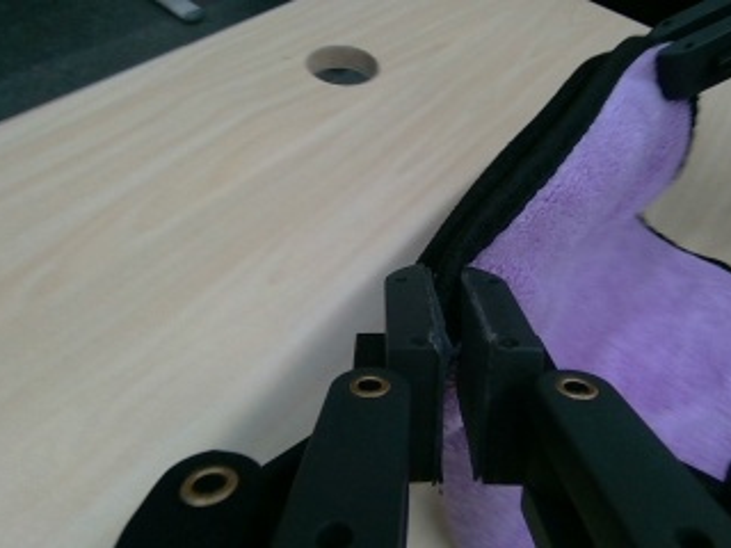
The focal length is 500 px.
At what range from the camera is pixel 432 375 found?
7.9 cm

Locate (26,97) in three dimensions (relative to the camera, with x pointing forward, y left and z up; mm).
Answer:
(1406, 922, 483)

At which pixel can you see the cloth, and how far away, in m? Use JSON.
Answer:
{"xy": [601, 309], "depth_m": 0.228}

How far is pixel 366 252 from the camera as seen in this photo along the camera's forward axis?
0.816 feet

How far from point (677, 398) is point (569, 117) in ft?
0.43

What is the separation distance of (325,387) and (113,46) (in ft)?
5.70

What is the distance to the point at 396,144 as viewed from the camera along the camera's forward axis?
0.30 m

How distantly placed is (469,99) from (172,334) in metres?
0.24

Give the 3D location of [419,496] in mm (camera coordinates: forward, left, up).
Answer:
(181, -20, -82)

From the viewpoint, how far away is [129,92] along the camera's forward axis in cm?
31.1

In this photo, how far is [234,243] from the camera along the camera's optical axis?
247 mm

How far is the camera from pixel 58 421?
19.1 centimetres

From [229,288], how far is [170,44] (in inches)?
65.17

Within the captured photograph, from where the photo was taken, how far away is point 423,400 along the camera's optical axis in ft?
0.26

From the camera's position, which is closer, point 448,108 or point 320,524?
point 320,524

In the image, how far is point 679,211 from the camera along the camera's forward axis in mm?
283

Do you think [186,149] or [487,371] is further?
[186,149]

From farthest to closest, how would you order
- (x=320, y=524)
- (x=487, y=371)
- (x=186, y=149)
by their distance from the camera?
(x=186, y=149) → (x=487, y=371) → (x=320, y=524)
